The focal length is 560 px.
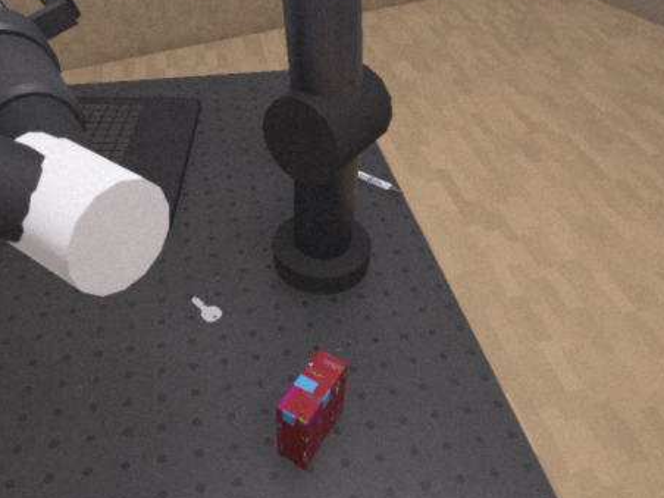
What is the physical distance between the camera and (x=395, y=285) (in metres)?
0.645

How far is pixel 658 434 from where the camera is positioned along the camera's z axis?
1422 mm

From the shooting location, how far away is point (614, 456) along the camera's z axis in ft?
4.499

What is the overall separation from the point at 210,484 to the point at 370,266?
305 millimetres

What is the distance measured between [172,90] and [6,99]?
2.330 feet

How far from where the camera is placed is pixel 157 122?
0.855 m

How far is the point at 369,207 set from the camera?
0.746 m

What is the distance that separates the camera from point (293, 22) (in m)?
0.460

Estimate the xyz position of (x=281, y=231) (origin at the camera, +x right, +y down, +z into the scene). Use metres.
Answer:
(-0.059, -0.020, 0.650)

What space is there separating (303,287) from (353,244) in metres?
0.076

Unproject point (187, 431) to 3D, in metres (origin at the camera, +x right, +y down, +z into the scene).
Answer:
(-0.131, 0.164, 0.498)

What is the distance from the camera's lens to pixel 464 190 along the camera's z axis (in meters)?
2.124

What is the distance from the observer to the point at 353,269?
61.5 cm

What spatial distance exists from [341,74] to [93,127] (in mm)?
513

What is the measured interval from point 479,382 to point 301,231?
236 mm

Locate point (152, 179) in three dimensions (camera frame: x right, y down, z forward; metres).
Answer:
(-0.243, -0.093, 0.748)

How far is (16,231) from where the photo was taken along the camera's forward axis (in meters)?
0.242
